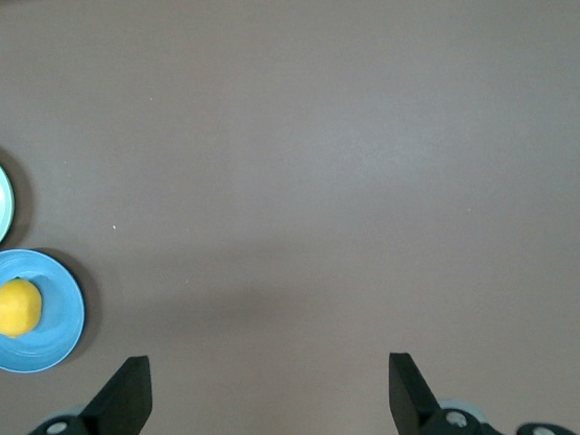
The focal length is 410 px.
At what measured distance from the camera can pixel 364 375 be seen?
2.121 feet

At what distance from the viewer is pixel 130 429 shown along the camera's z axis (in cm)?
13.2

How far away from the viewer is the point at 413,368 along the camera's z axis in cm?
13.5

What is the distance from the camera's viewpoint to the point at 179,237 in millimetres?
644

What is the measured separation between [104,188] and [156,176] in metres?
0.087

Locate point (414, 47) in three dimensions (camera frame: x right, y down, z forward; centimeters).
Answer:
(19.0, -26.0, 60.8)

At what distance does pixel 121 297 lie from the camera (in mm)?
656

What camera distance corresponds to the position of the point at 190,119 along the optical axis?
631 mm

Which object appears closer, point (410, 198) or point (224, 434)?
point (410, 198)

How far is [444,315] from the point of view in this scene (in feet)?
2.080

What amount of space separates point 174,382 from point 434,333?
427 mm

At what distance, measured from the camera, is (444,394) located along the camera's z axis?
64.3 cm

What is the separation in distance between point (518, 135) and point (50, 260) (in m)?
0.754

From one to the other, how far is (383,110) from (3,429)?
0.813 meters

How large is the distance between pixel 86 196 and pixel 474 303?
639 millimetres

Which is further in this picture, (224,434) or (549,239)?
(224,434)

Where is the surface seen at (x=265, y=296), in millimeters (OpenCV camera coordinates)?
(-39, 126, 645)

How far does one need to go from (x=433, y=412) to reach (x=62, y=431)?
9.9cm

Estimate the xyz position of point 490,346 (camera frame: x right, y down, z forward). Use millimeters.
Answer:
(320, 206, 634)

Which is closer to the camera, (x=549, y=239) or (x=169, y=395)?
(x=549, y=239)

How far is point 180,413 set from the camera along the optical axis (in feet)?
2.181
